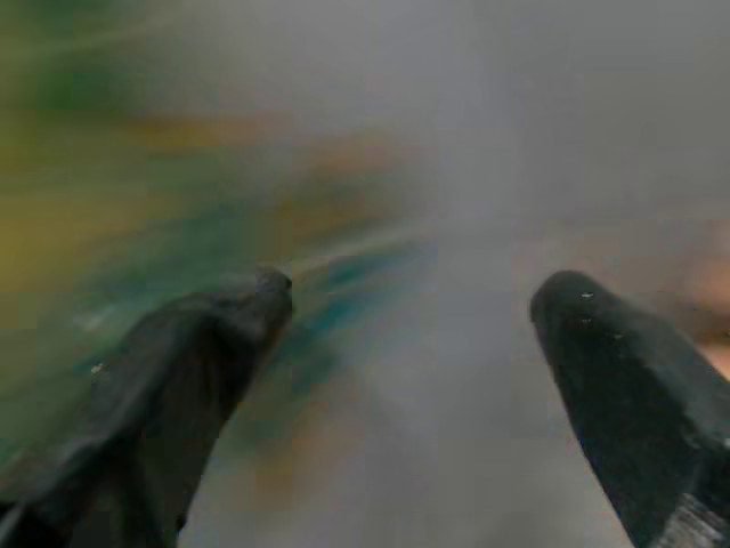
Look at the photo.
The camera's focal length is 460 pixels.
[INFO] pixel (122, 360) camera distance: 6.2 cm
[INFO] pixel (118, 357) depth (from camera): 6.3 cm
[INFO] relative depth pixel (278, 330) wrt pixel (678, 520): 2.7 cm
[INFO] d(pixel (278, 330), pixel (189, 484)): 3.0 cm
